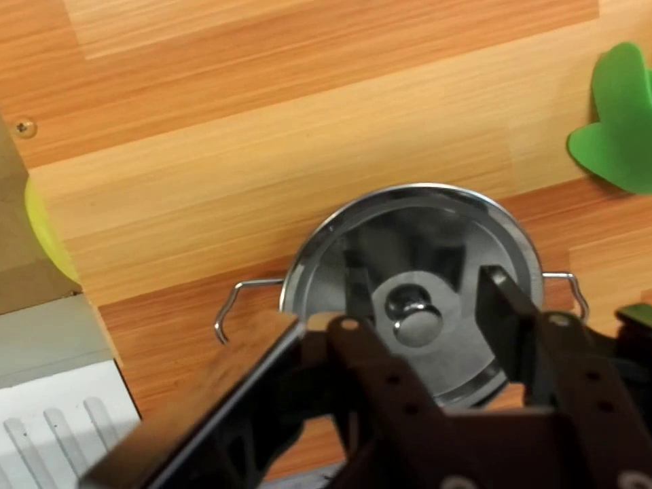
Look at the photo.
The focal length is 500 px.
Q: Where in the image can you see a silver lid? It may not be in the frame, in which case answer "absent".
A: <445, 360>
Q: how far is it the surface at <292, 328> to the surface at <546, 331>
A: 6.2 centimeters
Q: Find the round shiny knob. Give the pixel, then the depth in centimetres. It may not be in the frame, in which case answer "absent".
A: <418, 328>, 18.0 centimeters
